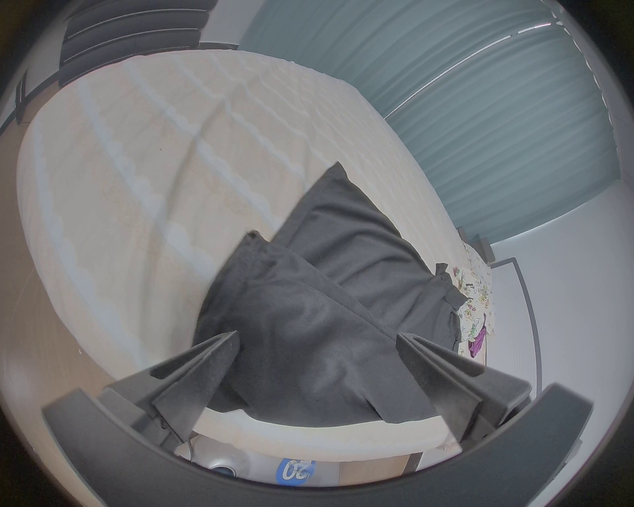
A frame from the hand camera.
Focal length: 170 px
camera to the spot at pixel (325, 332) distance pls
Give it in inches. about 5.7 in
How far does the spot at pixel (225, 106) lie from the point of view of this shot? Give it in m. about 0.170 m
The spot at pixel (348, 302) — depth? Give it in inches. about 6.9 in
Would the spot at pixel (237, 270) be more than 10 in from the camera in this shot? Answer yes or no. no
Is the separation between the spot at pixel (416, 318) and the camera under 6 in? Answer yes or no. no
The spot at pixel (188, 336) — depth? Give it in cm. about 9.2 cm
